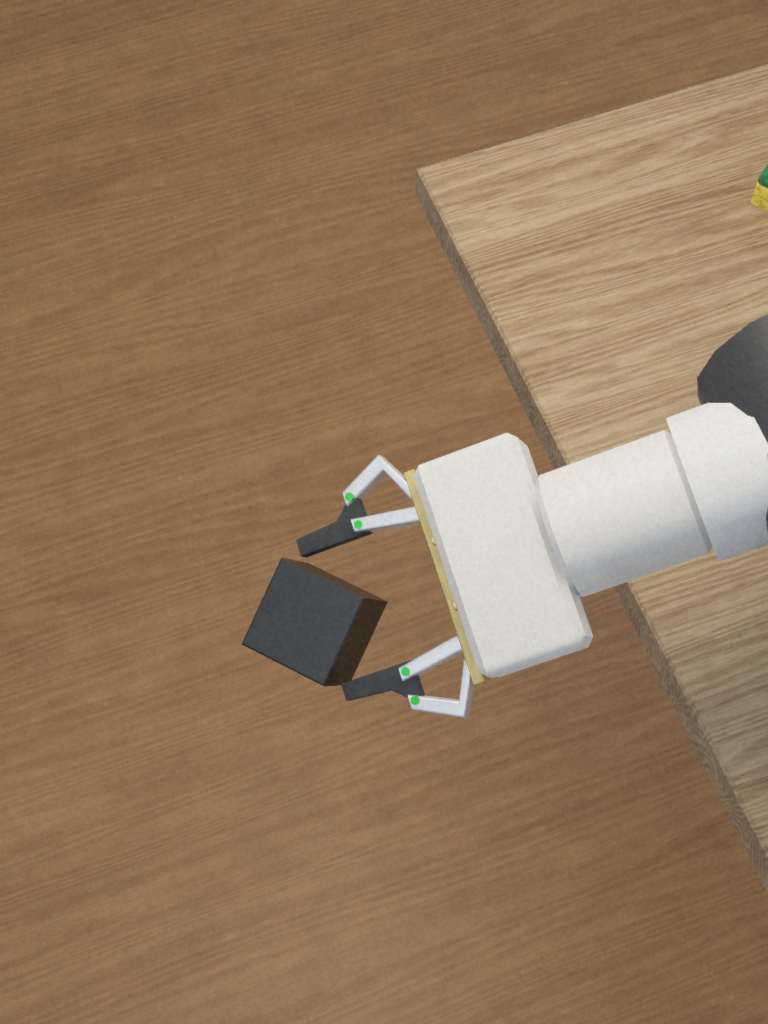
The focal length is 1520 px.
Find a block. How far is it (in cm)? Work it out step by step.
Position in the image: (314, 623)
Edge pixels: (293, 669), (335, 577)
Size in the image = sqrt((335 - 293)**2 + (669 - 577)**2) = 101 px
Real size ~ 5.1 cm
Depth = focal length * real size / size in the image = 1520 * 5.1 / 101 = 76.8 cm
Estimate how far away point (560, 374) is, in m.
0.952
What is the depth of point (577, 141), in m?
1.042
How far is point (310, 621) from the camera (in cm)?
75.5
